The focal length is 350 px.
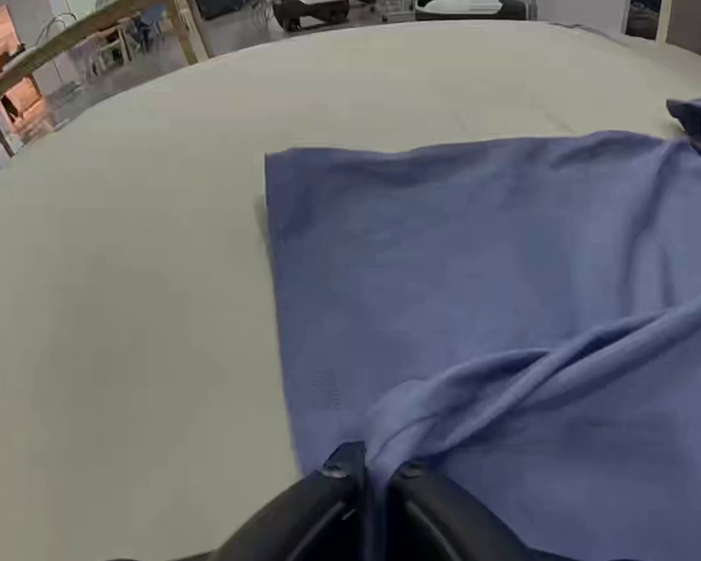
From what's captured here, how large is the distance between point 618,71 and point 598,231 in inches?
17.47

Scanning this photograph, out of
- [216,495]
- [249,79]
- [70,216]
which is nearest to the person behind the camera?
[216,495]

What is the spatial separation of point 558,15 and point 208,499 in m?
3.442

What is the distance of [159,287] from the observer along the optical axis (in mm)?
194

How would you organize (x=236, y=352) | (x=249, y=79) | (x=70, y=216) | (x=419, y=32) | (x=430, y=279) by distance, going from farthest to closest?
(x=419, y=32)
(x=249, y=79)
(x=70, y=216)
(x=430, y=279)
(x=236, y=352)

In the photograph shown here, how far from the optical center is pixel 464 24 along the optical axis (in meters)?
0.610

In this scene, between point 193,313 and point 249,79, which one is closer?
point 193,313

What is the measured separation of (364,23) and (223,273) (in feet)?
11.508

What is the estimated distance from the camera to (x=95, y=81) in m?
4.156

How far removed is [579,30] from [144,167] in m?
0.985

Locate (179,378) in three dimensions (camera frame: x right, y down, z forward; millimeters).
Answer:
(-82, 46, 152)

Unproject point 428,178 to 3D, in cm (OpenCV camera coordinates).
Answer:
(5.6, -7.4, 24.5)

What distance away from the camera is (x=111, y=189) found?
0.992 ft

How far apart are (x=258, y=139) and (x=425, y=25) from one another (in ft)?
1.858

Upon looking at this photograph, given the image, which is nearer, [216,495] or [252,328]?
[216,495]

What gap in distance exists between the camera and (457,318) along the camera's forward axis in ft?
0.576

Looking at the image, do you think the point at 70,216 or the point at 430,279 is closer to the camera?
the point at 430,279

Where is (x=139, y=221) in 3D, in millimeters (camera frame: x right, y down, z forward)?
(-168, -48, 248)

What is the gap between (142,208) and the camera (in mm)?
260

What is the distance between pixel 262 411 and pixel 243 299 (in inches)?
2.42

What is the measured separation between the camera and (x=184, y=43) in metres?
1.180

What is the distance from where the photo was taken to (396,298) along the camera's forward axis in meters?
0.186

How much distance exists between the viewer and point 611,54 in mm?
460
